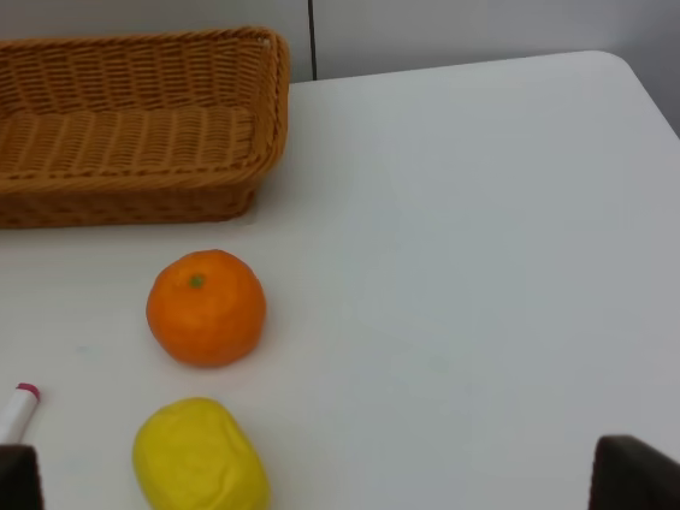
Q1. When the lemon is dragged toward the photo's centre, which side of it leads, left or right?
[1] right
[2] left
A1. [1]

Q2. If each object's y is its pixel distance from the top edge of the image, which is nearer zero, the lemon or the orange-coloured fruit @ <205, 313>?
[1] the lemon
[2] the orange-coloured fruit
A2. [2]

